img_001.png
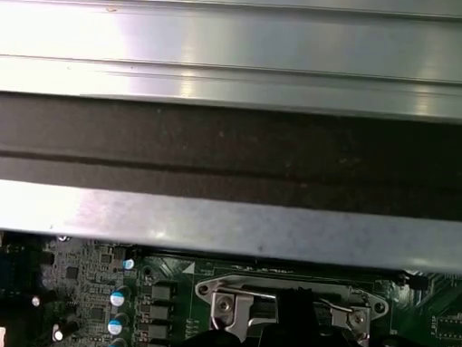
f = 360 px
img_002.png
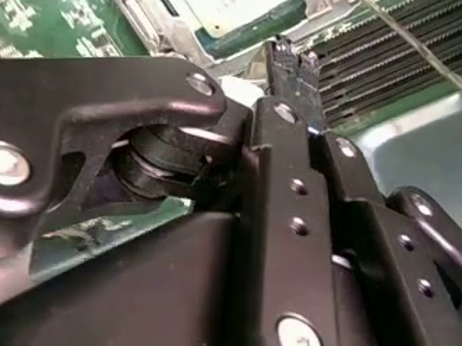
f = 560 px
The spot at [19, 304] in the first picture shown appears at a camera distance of 20.1 cm.
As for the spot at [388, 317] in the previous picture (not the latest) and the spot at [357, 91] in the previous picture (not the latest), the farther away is the spot at [357, 91] in the previous picture (not the latest).
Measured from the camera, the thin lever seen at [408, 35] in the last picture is 21.9 cm away.
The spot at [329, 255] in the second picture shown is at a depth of 8.8 cm.
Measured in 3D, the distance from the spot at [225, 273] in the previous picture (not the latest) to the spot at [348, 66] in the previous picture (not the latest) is 14.1 cm.
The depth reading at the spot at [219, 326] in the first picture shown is 19.2 cm.
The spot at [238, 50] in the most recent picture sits 22.3 cm from the camera.
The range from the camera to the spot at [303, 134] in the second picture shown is 12.2 cm.
